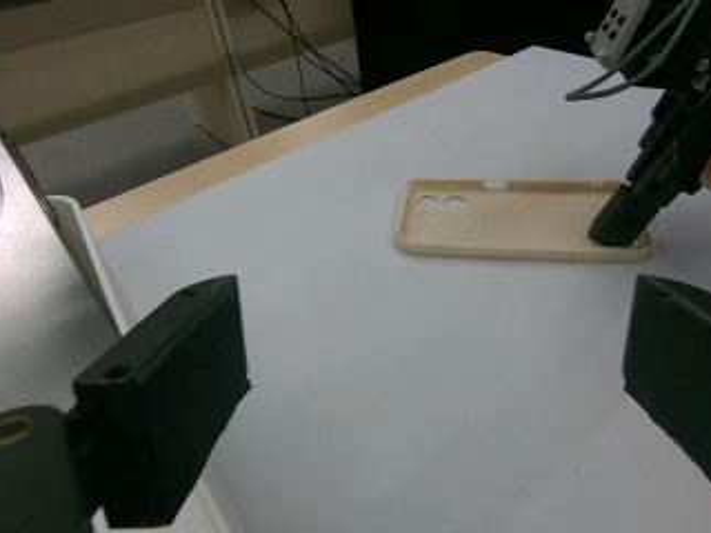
**Question:** From where this photo was taken, how far away is the point at <534, 78>? Round it.
**Answer:** 21 inches

**Question:** Which is at less depth: the point at <76, 27> or the point at <269, 167>?
**Answer:** the point at <269, 167>

**Question:** How much is the distance from the point at <474, 451> to the point at <278, 451>? Round it.
**Answer:** 4 inches

**Question:** How far away does the point at <278, 451> sit from the point where this was shot? Round it.
**Answer:** 9 inches

**Question:** Does the point at <474, 451> lie beyond 20 inches of the camera? Return a boolean.
**Answer:** false

**Question:** How much greater is the camera distance to the point at <176, 81> than to the point at <636, 212>? Round it.
**Answer:** 52 inches

**Question:** Distance of the point at <269, 167> relative to the point at <636, 212>? Round it.
**Answer:** 12 inches

